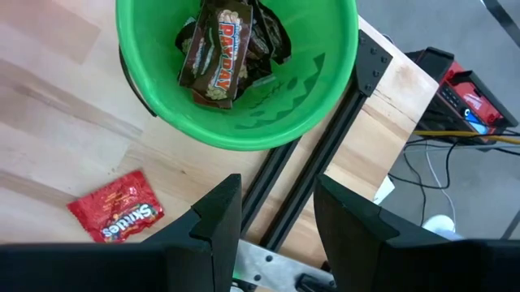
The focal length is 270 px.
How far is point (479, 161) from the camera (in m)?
1.569
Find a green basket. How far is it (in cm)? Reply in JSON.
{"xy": [280, 108], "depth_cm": 24.5}
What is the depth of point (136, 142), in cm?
29.9
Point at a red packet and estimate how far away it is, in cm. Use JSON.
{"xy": [119, 209], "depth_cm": 30.0}
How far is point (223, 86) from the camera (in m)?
0.238
